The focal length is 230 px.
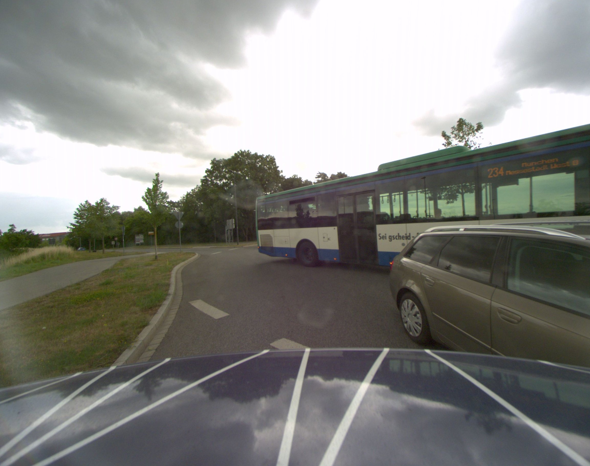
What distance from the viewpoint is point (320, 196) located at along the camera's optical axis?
25.7 ft

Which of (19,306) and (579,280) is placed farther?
(19,306)

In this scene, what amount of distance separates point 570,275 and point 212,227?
156ft

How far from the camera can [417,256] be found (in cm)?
298

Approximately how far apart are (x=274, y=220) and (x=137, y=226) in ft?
235

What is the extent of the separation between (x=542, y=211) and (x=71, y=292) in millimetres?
11338

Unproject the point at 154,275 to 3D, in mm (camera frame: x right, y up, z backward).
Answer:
(-5298, -1613, -9191)

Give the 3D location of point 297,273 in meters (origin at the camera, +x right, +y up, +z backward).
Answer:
(0.11, -1.44, -8.34)

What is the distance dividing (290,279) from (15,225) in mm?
45895

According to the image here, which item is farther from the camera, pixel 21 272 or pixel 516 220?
pixel 21 272

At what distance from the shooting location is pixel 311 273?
8.16 m

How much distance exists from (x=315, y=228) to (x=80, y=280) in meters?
9.32

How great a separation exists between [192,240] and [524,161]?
52.2 meters

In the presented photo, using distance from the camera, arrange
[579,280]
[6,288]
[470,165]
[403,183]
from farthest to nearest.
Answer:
[6,288] → [403,183] → [470,165] → [579,280]

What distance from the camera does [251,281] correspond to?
7582mm

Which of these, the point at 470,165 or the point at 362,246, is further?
the point at 362,246

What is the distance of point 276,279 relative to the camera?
7.65m

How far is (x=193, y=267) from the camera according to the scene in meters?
11.6

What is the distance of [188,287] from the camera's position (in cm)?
746

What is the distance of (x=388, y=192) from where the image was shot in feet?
26.8

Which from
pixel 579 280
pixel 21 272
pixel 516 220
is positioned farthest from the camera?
pixel 21 272

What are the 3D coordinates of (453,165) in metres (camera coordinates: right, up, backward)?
(3.47, 1.48, -4.86)

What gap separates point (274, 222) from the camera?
10.4 m
